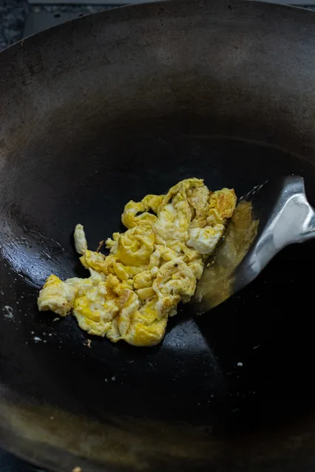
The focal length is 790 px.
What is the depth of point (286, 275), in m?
0.580
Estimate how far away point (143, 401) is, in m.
0.513
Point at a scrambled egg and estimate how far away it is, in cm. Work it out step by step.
Pixel: (144, 264)
Endpoints: (79, 323), (228, 189)
Size in pixels = √((228 − 79)² + (323 − 189)²) = 200 px
Actual size ≈ 14.5 cm
Distance from the camera = focal length × actual size ÷ size in pixels = 790 × 14.5 ÷ 200 = 57.3 cm
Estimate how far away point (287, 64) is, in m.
0.622
